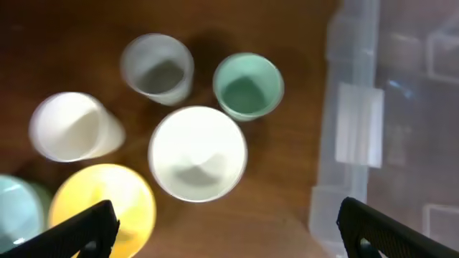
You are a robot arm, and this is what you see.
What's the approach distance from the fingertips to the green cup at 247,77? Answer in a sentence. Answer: Measured along the approach axis, the fingertips are short of the green cup at 247,77 by 10.2 inches.
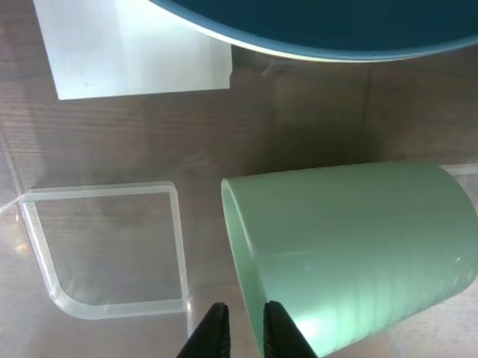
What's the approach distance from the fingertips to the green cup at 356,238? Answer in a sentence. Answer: Measured along the approach axis, the fingertips are short of the green cup at 356,238 by 1.2 inches.
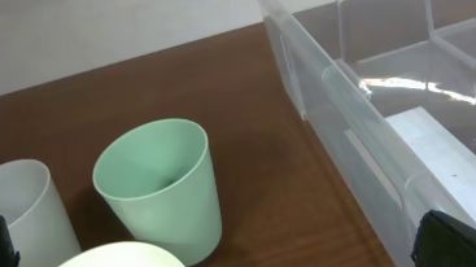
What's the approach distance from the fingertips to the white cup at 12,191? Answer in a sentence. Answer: Measured along the approach axis, the fingertips are short of the white cup at 12,191 by 7.0 inches.
